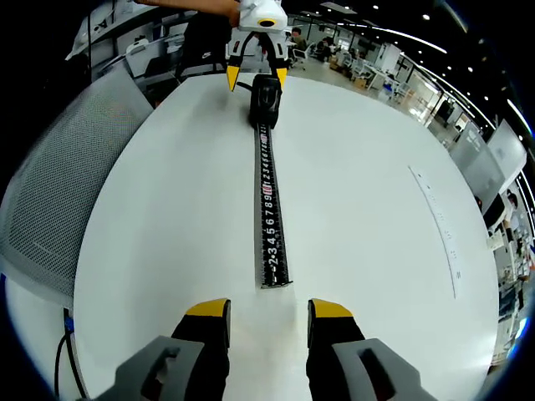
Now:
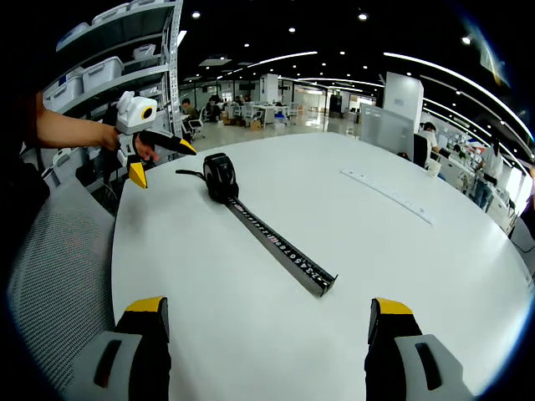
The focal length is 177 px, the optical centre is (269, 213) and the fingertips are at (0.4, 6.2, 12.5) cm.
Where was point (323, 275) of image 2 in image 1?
[280, 268]
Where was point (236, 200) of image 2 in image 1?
[267, 130]
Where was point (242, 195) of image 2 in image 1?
[279, 129]
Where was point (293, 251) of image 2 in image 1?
[276, 216]
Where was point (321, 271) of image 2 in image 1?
[283, 260]
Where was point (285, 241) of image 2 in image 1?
[277, 199]
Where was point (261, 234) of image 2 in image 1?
[259, 177]
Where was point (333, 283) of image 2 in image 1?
[284, 285]
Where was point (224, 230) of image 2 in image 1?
[233, 156]
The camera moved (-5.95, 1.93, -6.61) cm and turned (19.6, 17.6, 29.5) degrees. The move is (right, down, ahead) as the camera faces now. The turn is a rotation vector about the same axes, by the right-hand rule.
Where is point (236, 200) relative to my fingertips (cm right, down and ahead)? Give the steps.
Match in image 1: (267, 130)
Lens distortion: small
Without the rotation = (267, 130) rotated by (-19.6, -17.6, -29.5) degrees = (189, 215)
Parallax in x = 189 − 236 = -47 px
Pixels from centre = 189 − 269 = -80 px
Depth = (focal length × move right − pixels from centre × move ahead) ÷ parallax = (177 × (-5.95) − (-80) × (-6.61)) ÷ (-47) = (-1053.15 − 528.8) ÷ (-47) = -1581.95 ÷ (-47) = 33.7 cm
Right of the camera = (x − centre x) × depth ÷ focal length = (236 − 269) × 33.7 ÷ 177 = -6.3 cm
Down from the camera = (y − centre y) × depth ÷ focal length = (200 − 213) × 33.7 ÷ 177 = -2.5 cm
Offset = (right, down, depth) − fingertips = (-6.3, -2.5, 33.7) − (0.4, 6.2, 12.5) = (-6.7, -8.7, 21.2) cm
Would the fingertips close on that exact spot? no
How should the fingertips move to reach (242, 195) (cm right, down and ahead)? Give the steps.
Match in image 1: (279, 129)
Lens distortion: small
Without the rotation = (279, 129) rotated by (-19.6, -17.6, -29.5) degrees = (200, 210)
Parallax in x = 200 − 242 = -42 px
Pixels from centre = 200 − 269 = -69 px
Depth = (focal length × move right − pixels from centre × move ahead) ÷ parallax = (177 × (-5.95) − (-69) × (-6.61)) ÷ (-42) = (-1053.15 − 456.09) ÷ (-42) = -1509.24 ÷ (-42) = 35.9 cm
Right of the camera = (x − centre x) × depth ÷ focal length = (242 − 269) × 35.9 ÷ 177 = -5.5 cm
Down from the camera = (y − centre y) × depth ÷ focal length = (195 − 213) × 35.9 ÷ 177 = -3.7 cm
Offset = (right, down, depth) − fingertips = (-5.5, -3.7, 35.9) − (0.4, 6.2, 12.5) = (-5.9, -9.9, 23.4) cm
Would the fingertips close on that exact spot? no
